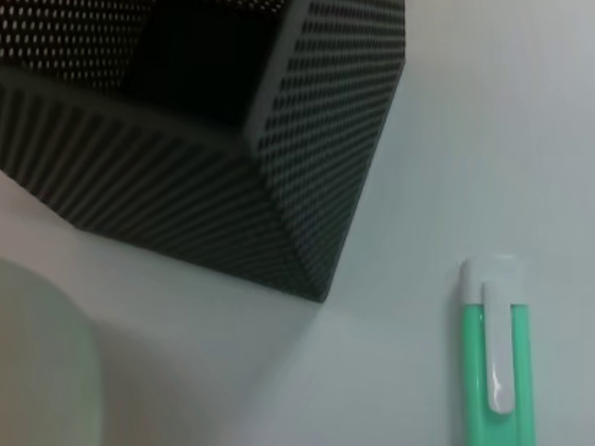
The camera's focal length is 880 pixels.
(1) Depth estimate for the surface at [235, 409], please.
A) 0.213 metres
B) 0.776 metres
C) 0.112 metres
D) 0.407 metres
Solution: A
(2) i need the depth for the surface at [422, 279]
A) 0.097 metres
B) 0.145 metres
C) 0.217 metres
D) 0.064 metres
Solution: C
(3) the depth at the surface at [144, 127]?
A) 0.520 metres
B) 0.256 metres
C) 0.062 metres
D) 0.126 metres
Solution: D
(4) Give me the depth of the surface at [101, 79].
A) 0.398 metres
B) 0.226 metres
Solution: B
